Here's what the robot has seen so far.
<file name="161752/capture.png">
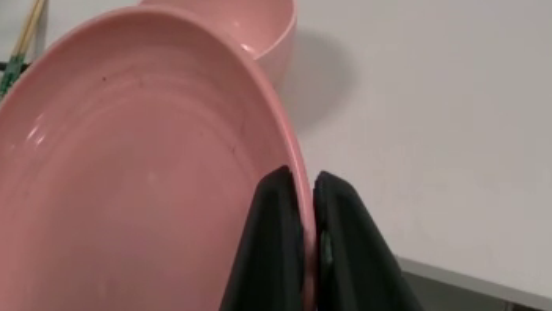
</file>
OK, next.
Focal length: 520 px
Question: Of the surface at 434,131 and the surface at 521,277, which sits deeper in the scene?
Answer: the surface at 434,131

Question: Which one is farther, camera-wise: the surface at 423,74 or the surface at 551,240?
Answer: the surface at 423,74

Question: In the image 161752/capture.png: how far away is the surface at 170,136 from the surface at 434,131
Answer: around 27.0 centimetres

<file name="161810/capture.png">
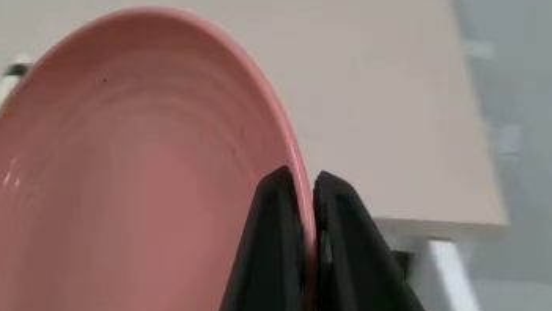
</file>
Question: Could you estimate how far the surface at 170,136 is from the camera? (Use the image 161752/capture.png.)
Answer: around 15.8 centimetres

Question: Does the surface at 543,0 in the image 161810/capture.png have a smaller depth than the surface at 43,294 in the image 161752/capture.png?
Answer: no

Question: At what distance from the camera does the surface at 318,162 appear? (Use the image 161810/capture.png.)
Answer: around 42.1 centimetres

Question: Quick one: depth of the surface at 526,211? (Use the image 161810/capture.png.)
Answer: around 112.4 centimetres

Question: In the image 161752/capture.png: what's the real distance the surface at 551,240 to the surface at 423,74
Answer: around 17.2 centimetres

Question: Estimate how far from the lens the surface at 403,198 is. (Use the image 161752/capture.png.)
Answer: around 34.8 centimetres

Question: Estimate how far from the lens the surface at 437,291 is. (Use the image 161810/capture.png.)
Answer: around 35.6 centimetres

